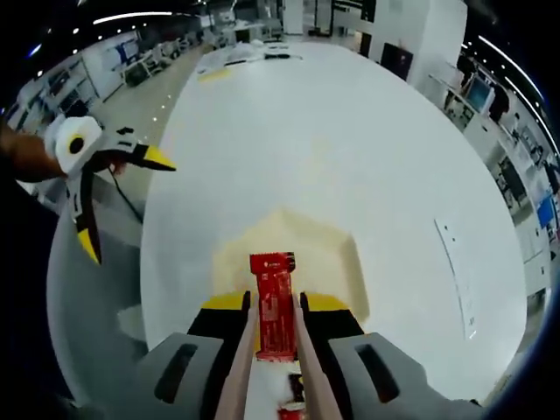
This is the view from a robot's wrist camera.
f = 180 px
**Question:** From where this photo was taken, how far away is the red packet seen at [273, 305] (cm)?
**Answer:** 12.4

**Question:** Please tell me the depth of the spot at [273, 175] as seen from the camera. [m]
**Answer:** 0.340

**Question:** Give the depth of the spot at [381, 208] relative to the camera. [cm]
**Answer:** 30.1

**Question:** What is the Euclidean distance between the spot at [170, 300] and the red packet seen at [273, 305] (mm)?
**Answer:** 211

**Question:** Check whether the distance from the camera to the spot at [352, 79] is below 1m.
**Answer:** Yes.

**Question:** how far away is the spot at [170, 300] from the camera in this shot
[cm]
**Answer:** 23.3

